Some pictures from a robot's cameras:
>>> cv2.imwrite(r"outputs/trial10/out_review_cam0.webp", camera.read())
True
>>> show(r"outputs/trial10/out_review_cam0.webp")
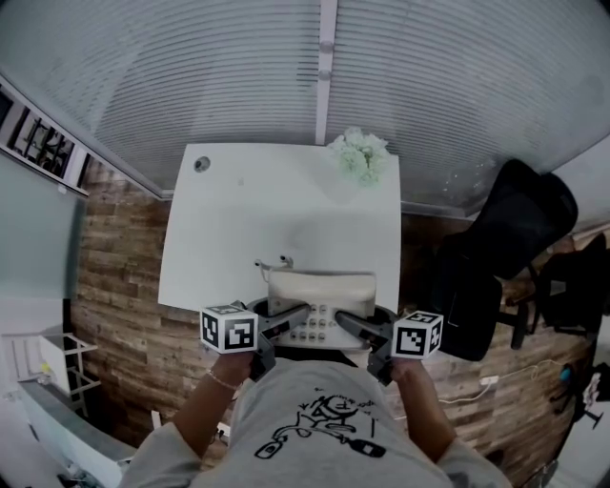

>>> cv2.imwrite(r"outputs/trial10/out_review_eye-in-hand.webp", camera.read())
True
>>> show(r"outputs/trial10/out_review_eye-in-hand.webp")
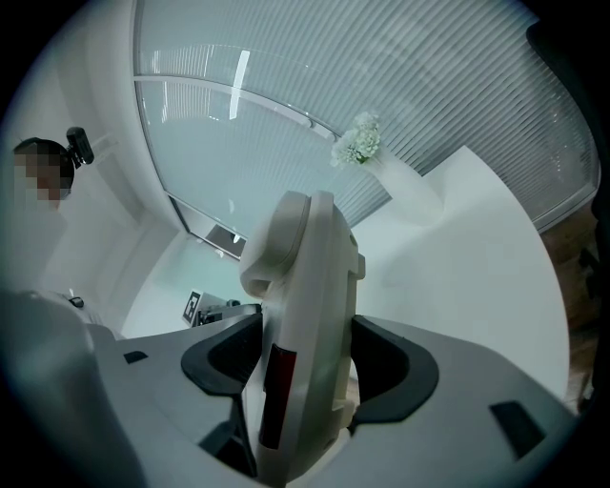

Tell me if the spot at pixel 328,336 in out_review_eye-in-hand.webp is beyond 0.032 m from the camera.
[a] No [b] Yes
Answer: [b] Yes
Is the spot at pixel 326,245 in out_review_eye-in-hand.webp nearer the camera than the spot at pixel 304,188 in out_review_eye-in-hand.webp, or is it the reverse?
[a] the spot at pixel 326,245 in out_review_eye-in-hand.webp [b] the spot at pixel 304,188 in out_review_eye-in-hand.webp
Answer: [a] the spot at pixel 326,245 in out_review_eye-in-hand.webp
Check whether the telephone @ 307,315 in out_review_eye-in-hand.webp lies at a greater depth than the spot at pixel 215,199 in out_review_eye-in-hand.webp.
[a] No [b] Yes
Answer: [a] No
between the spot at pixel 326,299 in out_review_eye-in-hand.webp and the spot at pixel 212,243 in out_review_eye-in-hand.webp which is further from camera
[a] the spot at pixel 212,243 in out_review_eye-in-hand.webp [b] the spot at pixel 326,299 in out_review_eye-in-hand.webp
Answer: [a] the spot at pixel 212,243 in out_review_eye-in-hand.webp
